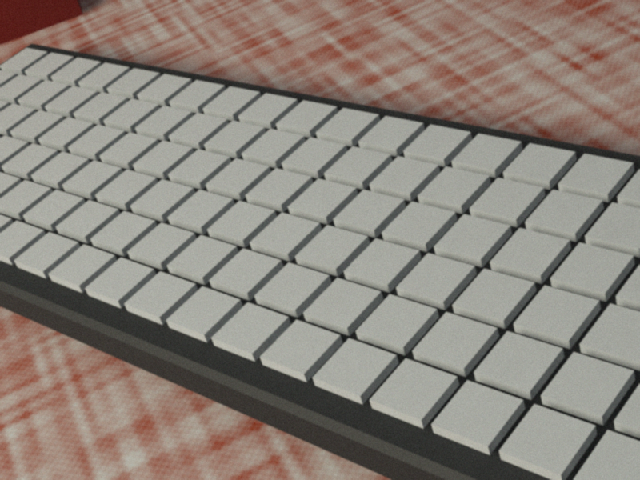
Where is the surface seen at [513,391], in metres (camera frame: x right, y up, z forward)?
(0.047, -0.037, 0.274)

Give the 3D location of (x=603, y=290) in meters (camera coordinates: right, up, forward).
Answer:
(0.073, -0.013, 0.290)

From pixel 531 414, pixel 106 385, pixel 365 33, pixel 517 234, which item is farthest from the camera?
pixel 365 33

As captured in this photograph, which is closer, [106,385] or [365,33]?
[106,385]

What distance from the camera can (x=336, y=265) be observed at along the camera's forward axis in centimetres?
32.8

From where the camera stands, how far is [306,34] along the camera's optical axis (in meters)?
0.49

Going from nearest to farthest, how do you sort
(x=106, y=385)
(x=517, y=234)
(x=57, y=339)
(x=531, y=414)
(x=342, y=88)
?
(x=531, y=414), (x=517, y=234), (x=106, y=385), (x=57, y=339), (x=342, y=88)

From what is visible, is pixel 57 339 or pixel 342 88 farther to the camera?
pixel 342 88

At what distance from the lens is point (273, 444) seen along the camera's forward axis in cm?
30.2

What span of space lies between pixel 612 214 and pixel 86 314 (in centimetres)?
15.9

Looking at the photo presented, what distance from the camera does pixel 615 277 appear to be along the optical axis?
293mm

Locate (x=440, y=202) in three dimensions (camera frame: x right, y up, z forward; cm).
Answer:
(3.6, 1.1, 34.0)

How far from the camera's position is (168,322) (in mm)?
329

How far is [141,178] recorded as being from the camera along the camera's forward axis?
0.40 m

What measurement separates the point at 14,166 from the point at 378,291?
180mm

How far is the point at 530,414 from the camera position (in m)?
0.26

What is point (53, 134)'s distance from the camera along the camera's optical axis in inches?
17.37

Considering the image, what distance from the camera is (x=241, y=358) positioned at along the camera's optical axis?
311 millimetres

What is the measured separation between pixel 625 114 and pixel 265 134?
0.12 m

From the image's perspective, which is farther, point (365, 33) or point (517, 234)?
point (365, 33)

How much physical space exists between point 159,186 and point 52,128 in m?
0.08

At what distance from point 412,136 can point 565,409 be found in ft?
0.44

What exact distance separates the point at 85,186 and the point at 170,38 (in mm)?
145
